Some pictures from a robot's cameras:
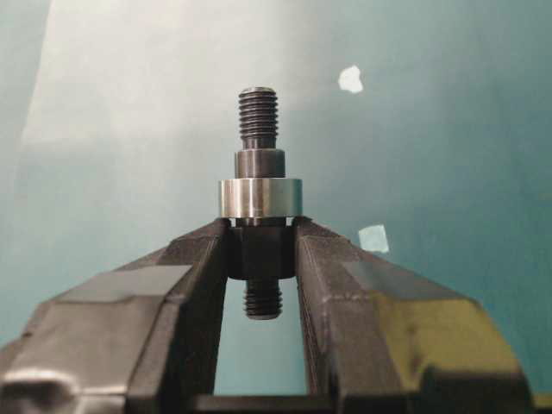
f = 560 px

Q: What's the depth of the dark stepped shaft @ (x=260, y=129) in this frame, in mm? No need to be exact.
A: 157 mm
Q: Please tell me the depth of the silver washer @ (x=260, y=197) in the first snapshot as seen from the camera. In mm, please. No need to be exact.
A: 153 mm
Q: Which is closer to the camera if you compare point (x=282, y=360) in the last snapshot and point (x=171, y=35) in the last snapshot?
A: point (x=282, y=360) in the last snapshot
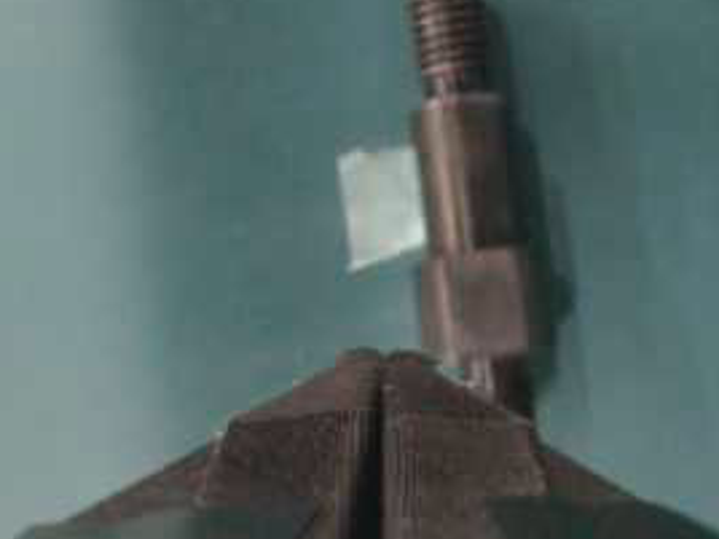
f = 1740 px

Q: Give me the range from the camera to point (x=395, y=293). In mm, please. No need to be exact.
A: 251 mm
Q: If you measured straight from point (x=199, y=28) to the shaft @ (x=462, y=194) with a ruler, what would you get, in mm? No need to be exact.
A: 47 mm
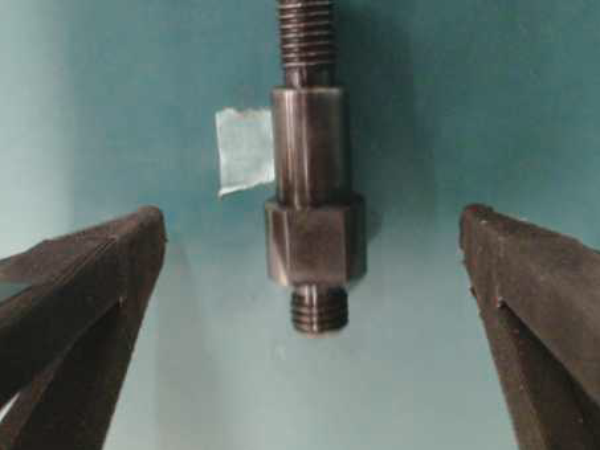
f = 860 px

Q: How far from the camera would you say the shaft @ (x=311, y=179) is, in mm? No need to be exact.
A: 154 mm
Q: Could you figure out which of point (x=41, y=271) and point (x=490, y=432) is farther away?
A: point (x=490, y=432)
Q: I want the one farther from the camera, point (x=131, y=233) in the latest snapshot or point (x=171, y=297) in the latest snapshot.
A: point (x=171, y=297) in the latest snapshot
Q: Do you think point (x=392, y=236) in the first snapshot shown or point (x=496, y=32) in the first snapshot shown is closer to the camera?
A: point (x=392, y=236) in the first snapshot shown
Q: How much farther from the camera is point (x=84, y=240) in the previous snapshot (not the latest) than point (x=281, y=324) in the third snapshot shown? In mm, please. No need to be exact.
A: 77 mm
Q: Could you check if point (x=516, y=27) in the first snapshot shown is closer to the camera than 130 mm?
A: no
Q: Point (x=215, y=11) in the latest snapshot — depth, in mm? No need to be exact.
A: 160 mm
